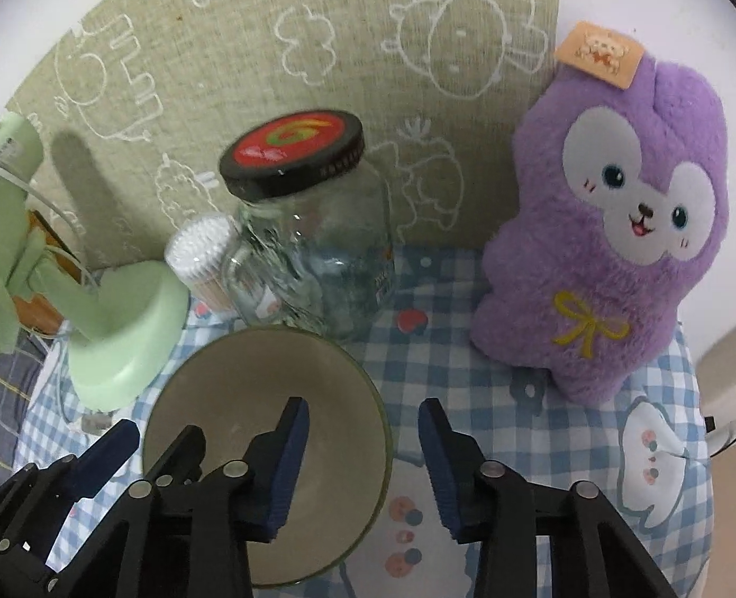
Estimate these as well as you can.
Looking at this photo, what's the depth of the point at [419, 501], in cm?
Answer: Roughly 16.0 cm.
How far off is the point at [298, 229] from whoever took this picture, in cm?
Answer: Roughly 14.7 cm.
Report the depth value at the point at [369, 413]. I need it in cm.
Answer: Roughly 13.2 cm.
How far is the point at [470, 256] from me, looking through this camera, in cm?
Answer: Roughly 25.7 cm.
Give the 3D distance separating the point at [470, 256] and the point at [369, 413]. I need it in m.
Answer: Roughly 0.172 m.
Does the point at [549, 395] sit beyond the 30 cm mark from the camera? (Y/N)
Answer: N.
